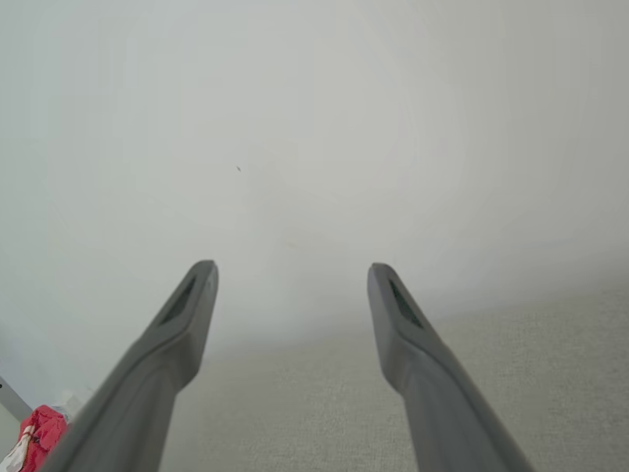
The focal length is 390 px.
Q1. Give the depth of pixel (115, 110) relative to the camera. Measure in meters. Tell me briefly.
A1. 0.647 m from the camera.

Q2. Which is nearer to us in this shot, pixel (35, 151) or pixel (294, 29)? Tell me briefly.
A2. That would be pixel (294, 29).

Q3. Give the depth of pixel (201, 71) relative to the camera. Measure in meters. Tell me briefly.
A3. That's 0.573 m.

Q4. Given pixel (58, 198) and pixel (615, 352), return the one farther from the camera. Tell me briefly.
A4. It would be pixel (58, 198).

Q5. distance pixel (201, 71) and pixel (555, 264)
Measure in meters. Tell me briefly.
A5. That's roughly 0.598 m.

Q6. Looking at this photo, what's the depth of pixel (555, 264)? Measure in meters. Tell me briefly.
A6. It's 0.568 m away.

